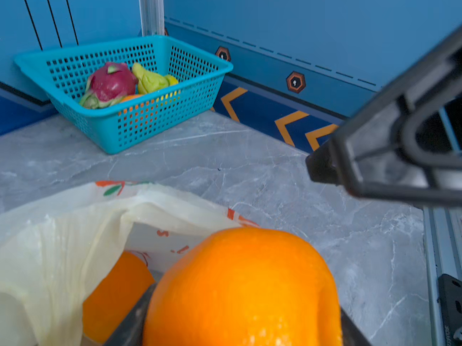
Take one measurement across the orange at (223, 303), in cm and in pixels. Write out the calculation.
Actual size ≈ 5.6 cm
Endpoints: (150, 303), (338, 303)
Size in the image = 338 − 150 = 188 px
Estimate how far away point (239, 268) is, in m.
0.068
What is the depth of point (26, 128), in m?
0.460
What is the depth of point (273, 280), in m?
0.067
